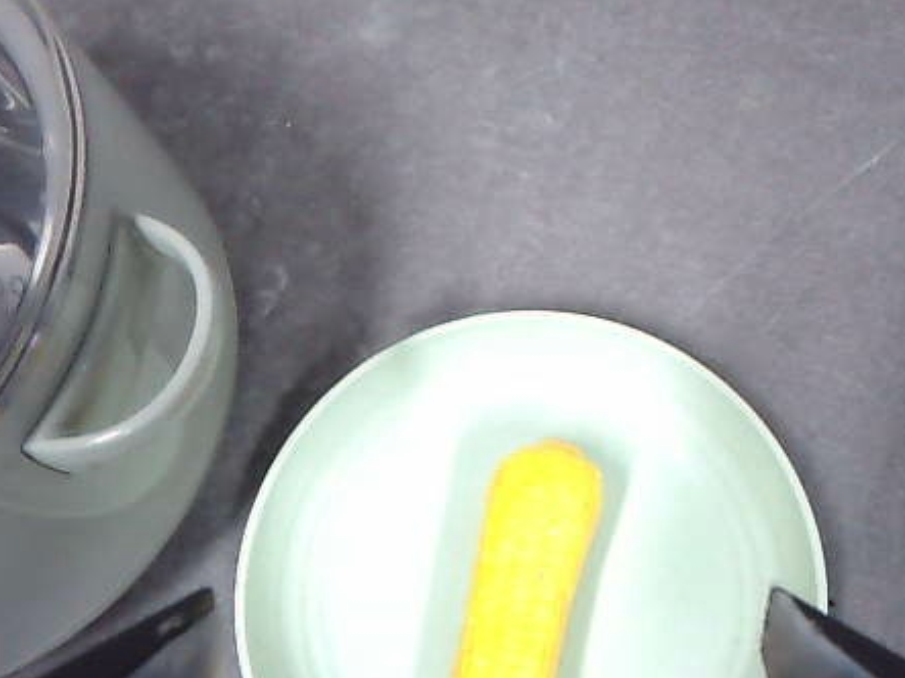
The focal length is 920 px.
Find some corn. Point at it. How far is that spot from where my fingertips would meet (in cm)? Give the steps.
Where the fingertips would meet: pixel (493, 611), depth ≈ 13.4 cm
Corn: pixel (544, 497), depth ≈ 30.9 cm
Ahead = object depth - fingertip depth = 30.9 - 13.4 = 17.5 cm
Right of the fingertips ≈ 1.7 cm
Down from the fingertips ≈ -0.5 cm
Total distance = √(ahead² + right² + down²) = √(17.5² + 1.7² + (-0.5)²) = 17.6 cm
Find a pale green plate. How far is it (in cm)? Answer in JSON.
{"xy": [366, 517], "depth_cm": 34.9}
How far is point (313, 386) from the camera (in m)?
0.372
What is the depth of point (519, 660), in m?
0.294
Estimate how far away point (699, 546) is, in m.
0.335
